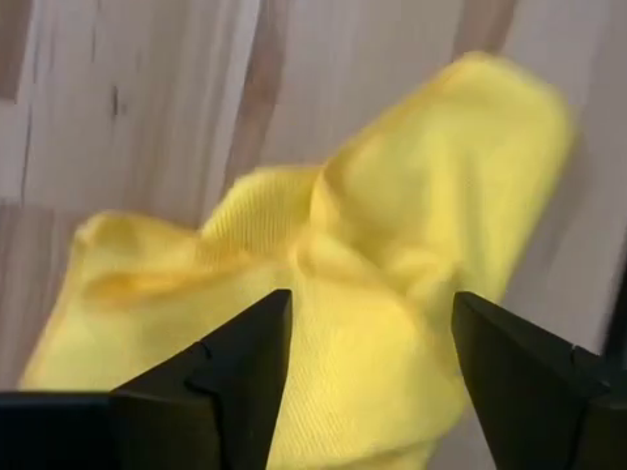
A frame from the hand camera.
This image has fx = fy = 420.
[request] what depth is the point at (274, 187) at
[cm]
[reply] That's 18.9 centimetres.
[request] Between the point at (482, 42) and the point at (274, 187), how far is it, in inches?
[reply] Approximately 5.3 inches.
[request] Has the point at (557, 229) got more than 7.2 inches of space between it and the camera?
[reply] Yes.
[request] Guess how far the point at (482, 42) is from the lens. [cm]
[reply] 21.7 centimetres from the camera.
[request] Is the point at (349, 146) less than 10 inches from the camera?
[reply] Yes.
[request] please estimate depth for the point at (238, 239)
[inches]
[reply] 7.5 inches, roughly.
